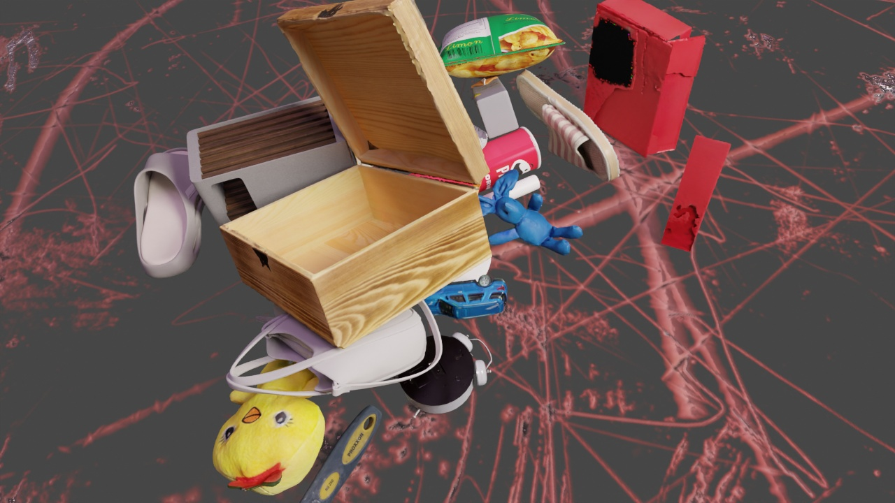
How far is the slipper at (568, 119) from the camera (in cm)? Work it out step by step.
Opposite edges: (518, 90), (619, 167)
True span across the view ≈ 19.6 cm
Span in the image = √((619 - 518)² + (167 - 90)²) = 127 px
Focal length ≈ 640 px
Distance from the camera = focal length · true span / span in the image = 640 · 19.6 / 127 = 98.8 cm
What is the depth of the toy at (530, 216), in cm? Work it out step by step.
Opposite edges: (493, 186), (567, 254)
True span across the view ≈ 14.4 cm
Span in the image = √((567 - 493)² + (254 - 186)²) = 100 px
Distance from the camera = focal length · true span / span in the image = 640 · 14.4 / 100 = 92.2 cm
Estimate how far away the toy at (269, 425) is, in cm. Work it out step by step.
Opposite edges: (269, 381), (269, 496)
True span across the view ≈ 13.5 cm
Span in the image = 496 - 381 = 115 px
Distance from the camera = focal length · true span / span in the image = 640 · 13.5 / 115 = 75.1 cm
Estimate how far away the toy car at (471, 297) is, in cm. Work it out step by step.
Opposite edges: (426, 304), (507, 287)
True span across the view ≈ 11.0 cm
Span in the image = √((507 - 426)² + (304 - 287)²) = 83 px
Distance from the camera = focal length · true span / span in the image = 640 · 11.0 / 83 = 84.8 cm
